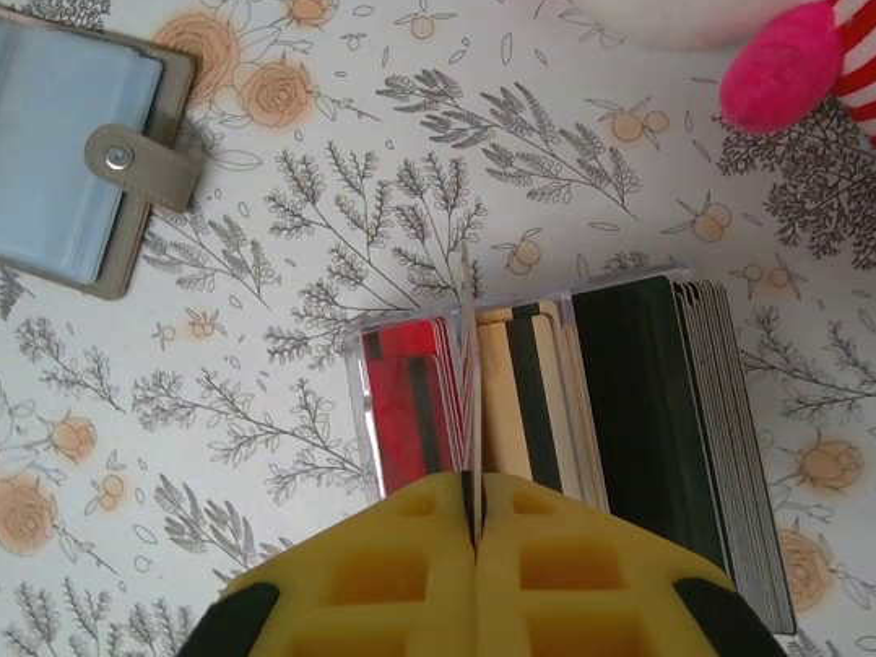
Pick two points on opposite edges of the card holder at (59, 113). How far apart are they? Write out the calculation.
Actual size ≈ 10.1 cm
Edges: (23, 270), (84, 31)
Size in pixels = √((84 − 23)² + (270 − 31)²) = 247 px
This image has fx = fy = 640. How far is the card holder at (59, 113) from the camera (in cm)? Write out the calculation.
Distance from the camera = focal length × actual size ÷ size in pixels = 640 × 10.1 ÷ 247 = 26.2 cm
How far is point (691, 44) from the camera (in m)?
0.204
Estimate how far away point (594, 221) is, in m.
0.237
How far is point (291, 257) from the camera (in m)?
0.250
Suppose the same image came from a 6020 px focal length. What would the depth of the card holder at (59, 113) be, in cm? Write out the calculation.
Distance from the camera = focal length × actual size ÷ size in pixels = 6020 × 10.1 ÷ 247 = 246.2 cm
